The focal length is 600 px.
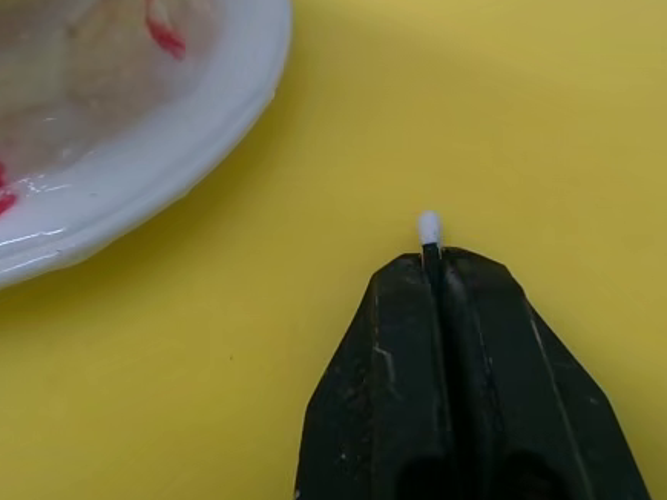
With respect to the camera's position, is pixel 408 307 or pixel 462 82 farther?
pixel 462 82

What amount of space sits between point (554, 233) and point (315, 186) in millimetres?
45

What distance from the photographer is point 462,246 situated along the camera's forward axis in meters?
0.10

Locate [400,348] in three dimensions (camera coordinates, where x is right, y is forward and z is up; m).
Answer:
(0.008, 0.071, -0.011)

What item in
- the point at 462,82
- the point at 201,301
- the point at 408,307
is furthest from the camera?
the point at 462,82

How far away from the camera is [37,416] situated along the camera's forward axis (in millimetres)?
91

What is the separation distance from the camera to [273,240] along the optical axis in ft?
0.35

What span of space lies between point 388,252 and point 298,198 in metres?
0.02

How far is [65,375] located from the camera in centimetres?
9.4

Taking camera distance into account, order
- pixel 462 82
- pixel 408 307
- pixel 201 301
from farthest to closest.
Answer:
pixel 462 82 → pixel 201 301 → pixel 408 307

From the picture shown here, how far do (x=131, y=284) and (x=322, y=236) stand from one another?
0.108 ft

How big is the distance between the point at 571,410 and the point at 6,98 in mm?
85

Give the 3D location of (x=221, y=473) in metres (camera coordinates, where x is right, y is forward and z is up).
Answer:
(-0.015, 0.086, -0.031)

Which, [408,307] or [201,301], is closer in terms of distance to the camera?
[408,307]

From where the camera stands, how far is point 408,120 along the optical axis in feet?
0.40

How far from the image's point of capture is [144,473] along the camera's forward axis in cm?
8.7

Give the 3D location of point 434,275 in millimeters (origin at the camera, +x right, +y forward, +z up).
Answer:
(16, 92, -4)

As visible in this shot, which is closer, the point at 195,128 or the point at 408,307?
the point at 408,307

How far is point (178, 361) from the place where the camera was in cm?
9.5

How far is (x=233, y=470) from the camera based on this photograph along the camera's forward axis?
0.283 ft

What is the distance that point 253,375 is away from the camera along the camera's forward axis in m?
0.09
